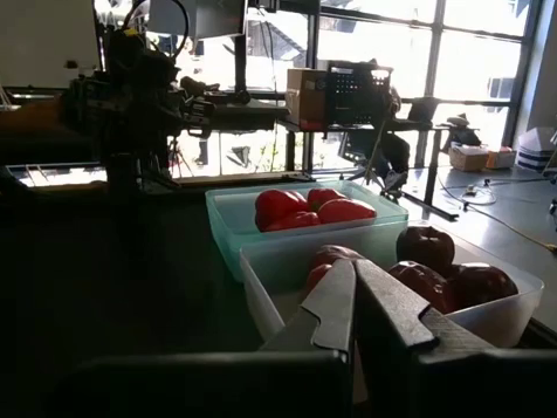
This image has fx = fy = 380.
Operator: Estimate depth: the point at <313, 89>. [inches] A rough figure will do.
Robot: The camera is 99 in from the point at <313, 89>.
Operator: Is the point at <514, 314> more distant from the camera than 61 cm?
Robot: No
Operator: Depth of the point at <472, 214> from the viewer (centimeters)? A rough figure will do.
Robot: I'd say 317 cm.
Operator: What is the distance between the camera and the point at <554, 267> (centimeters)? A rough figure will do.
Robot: Approximately 226 cm.
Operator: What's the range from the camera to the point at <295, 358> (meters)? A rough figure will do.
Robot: Depth: 0.04 m.
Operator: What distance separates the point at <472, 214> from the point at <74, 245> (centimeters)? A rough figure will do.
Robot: Around 329 cm.
